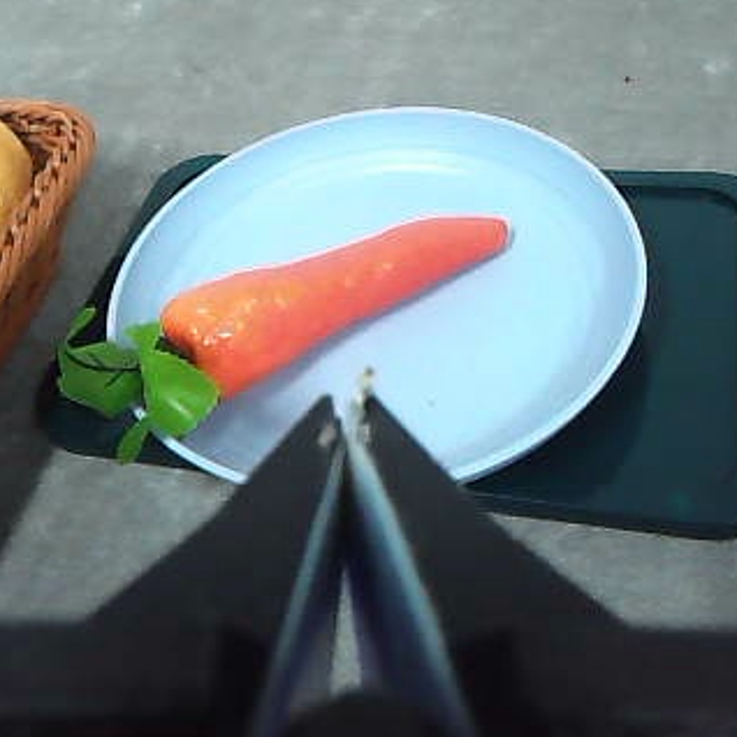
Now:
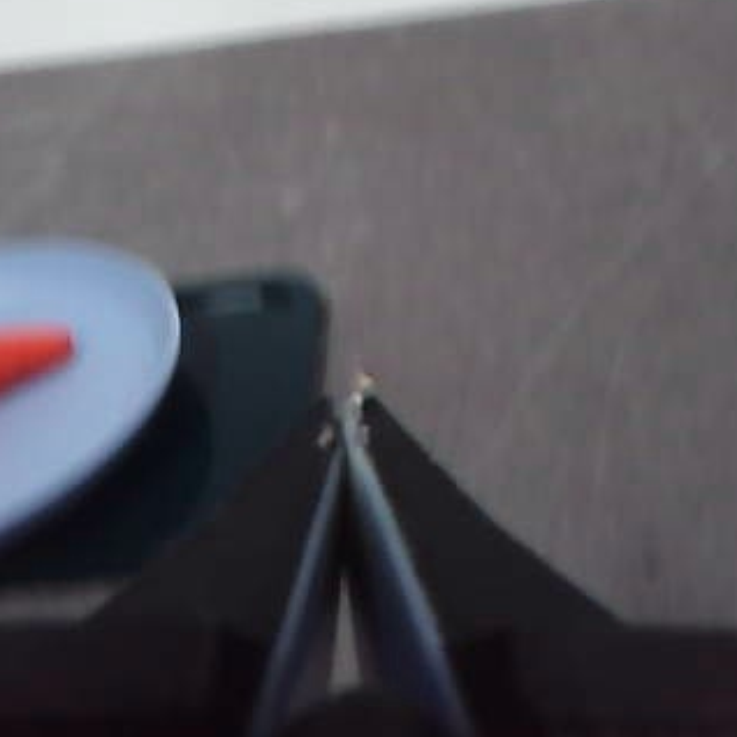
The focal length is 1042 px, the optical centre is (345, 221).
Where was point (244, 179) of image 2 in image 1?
[658, 30]
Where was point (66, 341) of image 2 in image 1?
[503, 232]
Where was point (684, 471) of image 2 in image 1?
out of view
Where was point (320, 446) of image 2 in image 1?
on the gripper
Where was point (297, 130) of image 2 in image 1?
out of view
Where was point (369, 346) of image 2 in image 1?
out of view
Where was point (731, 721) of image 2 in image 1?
on the gripper
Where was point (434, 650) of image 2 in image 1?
on the gripper
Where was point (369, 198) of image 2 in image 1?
out of view
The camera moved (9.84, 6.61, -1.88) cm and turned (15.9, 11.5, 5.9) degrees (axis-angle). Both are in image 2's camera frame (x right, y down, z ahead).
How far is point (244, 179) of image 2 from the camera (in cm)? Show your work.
In image 1: (658, 30)
Lens distortion: small
Without the rotation = (658, 30) rotated by (-15.9, -11.5, -5.9) degrees = (431, 305)
Disparity in x = 431 - 244 = 187 px
Pixels from centre = 431 - 345 = 86 px
Depth = (focal length * move right - pixels from centre * move ahead) / disparity = (1042 * 9.84 - 86 * (-1.88)) / 187 = (10253.28 - (-161.68)) / 187 = 10414.96 / 187 = 55.7 cm
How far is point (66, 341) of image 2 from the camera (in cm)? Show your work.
In image 1: (503, 232)
Lens distortion: small
Without the rotation = (503, 232) rotated by (-15.9, -11.5, -5.9) degrees = (309, 522)
Disparity in x = 309 - 66 = 243 px
Pixels from centre = 309 - 345 = -36 px
Depth = (focal length * move right - pixels from centre * move ahead) / disparity = (1042 * 9.84 - (-36) * (-1.88)) / 243 = (10253.28 - 67.68) / 243 = 10185.6 / 243 = 41.9 cm
